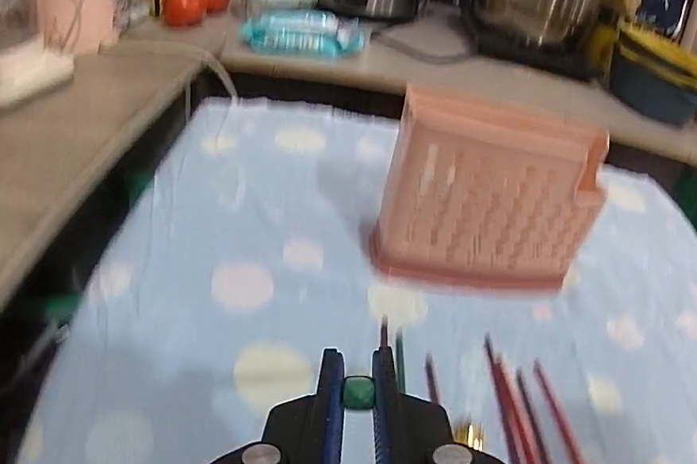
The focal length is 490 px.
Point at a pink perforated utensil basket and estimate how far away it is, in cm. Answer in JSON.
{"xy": [484, 205], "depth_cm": 36.7}
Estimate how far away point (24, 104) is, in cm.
47.5
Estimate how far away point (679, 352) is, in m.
0.386
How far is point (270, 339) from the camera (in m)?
0.340
